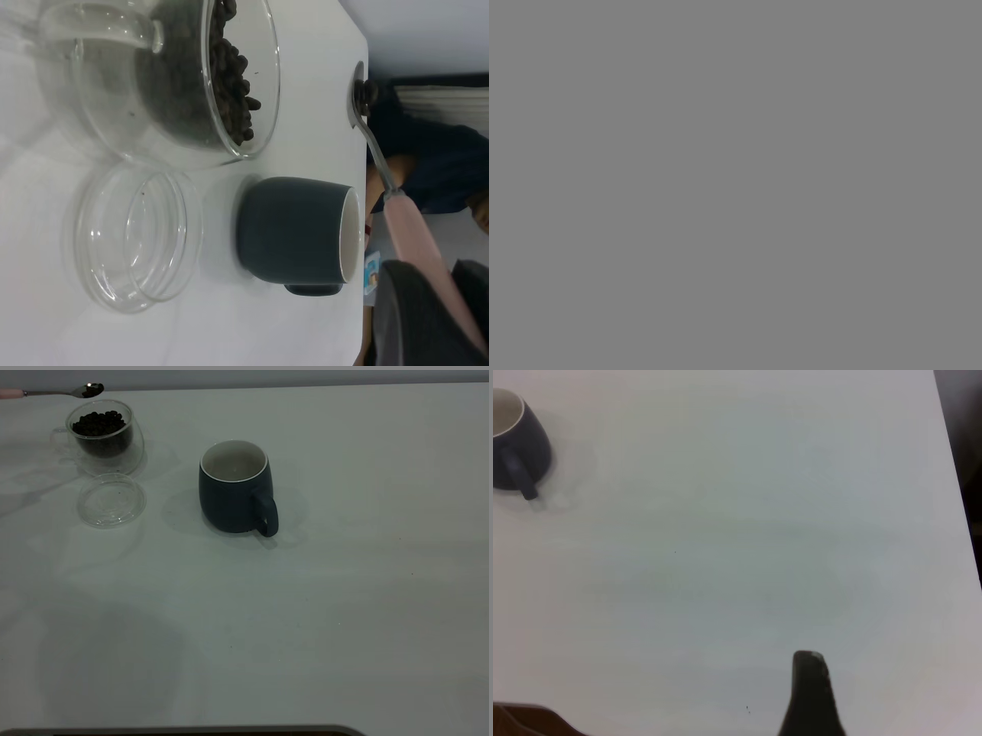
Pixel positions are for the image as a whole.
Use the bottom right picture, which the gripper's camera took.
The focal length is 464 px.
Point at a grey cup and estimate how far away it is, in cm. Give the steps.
Location: (519, 442)
Edges: (522, 399), (522, 494)
Size in pixels = 494 − 399 = 95 px
Physical size ≈ 10.5 cm
Depth = focal length × physical size ÷ size in pixels = 464 × 10.5 ÷ 95 = 51.3 cm
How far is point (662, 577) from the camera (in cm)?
52.0
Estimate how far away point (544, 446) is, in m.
0.563
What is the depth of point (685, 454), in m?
0.605
